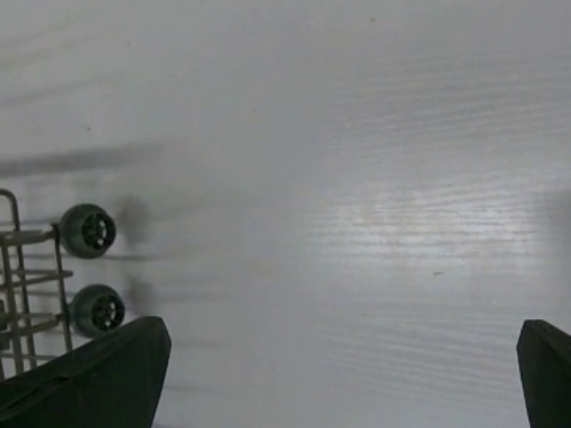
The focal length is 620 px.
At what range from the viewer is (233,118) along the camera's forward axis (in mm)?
365

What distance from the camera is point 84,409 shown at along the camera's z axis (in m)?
0.11

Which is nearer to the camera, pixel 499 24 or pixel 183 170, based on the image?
pixel 499 24

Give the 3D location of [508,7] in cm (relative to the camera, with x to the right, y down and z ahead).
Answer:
(9.7, -9.0, 26.2)

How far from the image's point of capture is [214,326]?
15.29 inches

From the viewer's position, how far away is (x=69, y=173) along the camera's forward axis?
0.46 metres

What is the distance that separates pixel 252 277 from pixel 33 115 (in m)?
0.23

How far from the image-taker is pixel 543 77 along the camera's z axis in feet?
0.83

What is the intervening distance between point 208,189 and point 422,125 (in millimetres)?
145

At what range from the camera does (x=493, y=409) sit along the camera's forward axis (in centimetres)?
27.9

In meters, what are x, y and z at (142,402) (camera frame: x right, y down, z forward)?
(-0.031, 0.041, 0.137)

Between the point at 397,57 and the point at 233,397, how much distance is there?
0.23m

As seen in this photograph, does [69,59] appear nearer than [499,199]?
No

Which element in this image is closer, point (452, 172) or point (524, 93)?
point (524, 93)

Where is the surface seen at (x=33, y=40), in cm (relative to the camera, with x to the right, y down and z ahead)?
(-17.8, -12.4, 47.5)

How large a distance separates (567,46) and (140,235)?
11.31 inches

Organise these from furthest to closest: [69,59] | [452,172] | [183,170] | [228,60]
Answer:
[69,59] > [183,170] > [228,60] > [452,172]

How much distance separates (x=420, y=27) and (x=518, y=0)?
0.05 m

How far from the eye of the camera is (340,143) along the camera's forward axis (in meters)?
0.32

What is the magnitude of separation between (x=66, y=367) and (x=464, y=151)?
214mm

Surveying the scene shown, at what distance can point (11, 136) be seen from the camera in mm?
504

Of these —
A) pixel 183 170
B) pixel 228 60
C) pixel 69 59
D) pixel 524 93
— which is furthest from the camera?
pixel 69 59

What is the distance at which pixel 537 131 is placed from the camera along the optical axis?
25.8 centimetres
